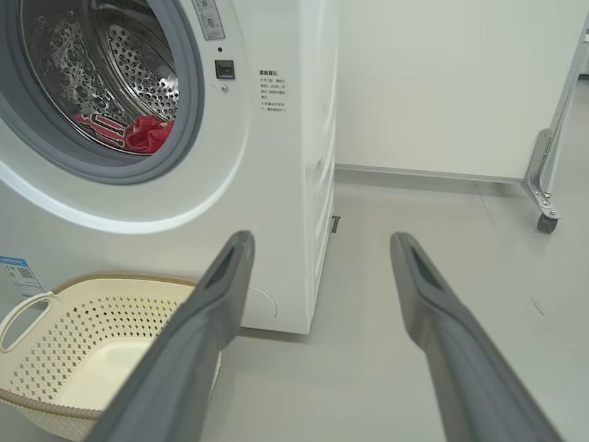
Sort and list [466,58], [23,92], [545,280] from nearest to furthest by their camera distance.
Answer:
[23,92]
[545,280]
[466,58]

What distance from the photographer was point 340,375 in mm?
555

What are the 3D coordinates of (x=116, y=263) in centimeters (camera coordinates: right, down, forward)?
(-28.0, 6.8, 55.4)

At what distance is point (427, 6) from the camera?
0.803 meters

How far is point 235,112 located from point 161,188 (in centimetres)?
16.1

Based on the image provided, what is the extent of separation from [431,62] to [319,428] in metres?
0.841

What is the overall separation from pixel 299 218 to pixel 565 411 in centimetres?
43.9

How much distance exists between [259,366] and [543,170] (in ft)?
2.981

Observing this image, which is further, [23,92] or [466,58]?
[466,58]

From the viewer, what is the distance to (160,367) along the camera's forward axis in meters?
0.070

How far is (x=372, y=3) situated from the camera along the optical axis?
2.678 ft

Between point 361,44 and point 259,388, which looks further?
point 361,44

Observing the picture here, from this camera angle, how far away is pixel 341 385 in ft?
1.767

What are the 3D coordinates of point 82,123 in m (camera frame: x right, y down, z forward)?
(-0.324, -0.148, 0.547)

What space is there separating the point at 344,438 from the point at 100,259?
45.5cm

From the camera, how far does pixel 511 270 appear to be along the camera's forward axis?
0.691 metres

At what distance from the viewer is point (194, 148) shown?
444mm

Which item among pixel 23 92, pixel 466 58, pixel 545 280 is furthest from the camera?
pixel 466 58

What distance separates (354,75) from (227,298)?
91.7 centimetres

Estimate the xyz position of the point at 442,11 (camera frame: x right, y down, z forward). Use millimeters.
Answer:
(342, -484, 803)

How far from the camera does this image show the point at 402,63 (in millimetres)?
871

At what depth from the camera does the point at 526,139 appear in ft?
3.013

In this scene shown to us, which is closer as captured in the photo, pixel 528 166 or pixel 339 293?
pixel 339 293
